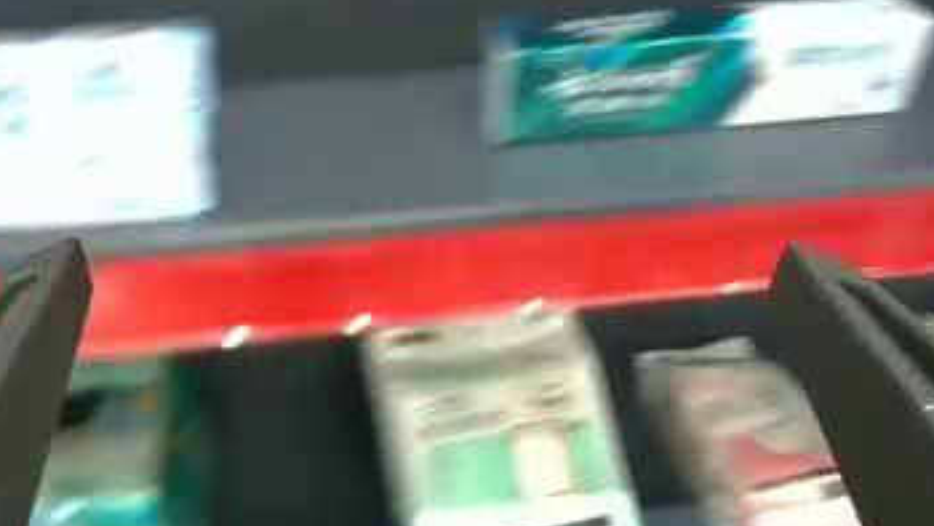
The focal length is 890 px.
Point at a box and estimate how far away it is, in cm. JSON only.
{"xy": [687, 68], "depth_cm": 41.3}
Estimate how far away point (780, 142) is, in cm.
42.0
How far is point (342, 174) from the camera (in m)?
0.41
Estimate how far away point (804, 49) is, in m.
0.42
